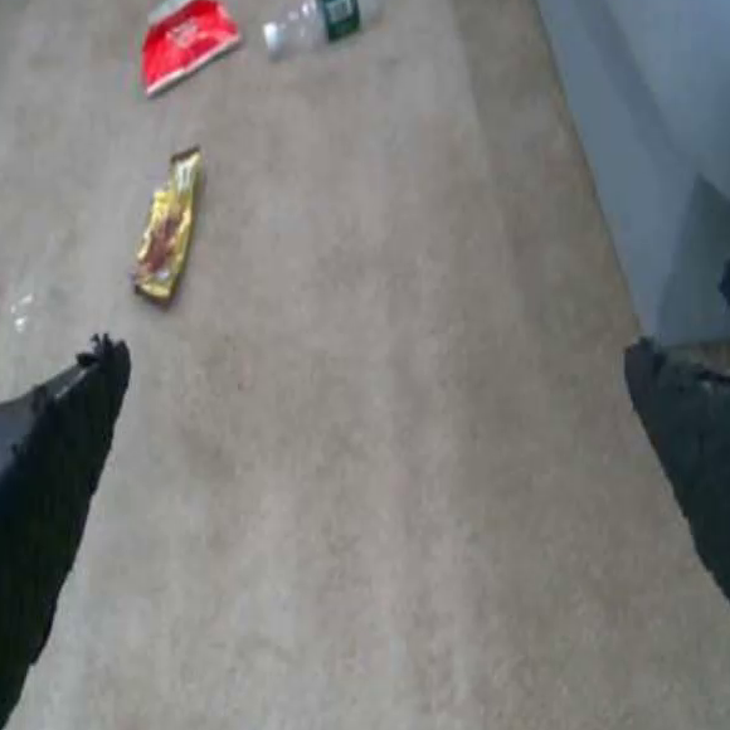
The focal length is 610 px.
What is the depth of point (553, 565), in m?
0.517
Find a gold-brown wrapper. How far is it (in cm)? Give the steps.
Pixel: (168, 224)
Opposite edges: (151, 300), (188, 150)
Span in the image = sqrt((188 - 151)^2 + (300 - 150)^2) = 154 px
Physical span ≈ 19.4 cm
Distance from the camera = focal length * physical span / span in the image = 610 * 19.4 / 154 = 76.8 cm
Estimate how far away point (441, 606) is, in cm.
52.0
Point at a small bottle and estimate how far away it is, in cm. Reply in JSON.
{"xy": [322, 14], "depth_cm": 92.4}
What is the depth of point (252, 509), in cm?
60.0
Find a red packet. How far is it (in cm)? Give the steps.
Pixel: (186, 38)
Opposite edges: (141, 59), (224, 7)
Span in the image = sqrt((224 - 141)^2 + (59 - 7)^2) = 98 px
Physical span ≈ 14.8 cm
Distance from the camera = focal length * physical span / span in the image = 610 * 14.8 / 98 = 92.1 cm
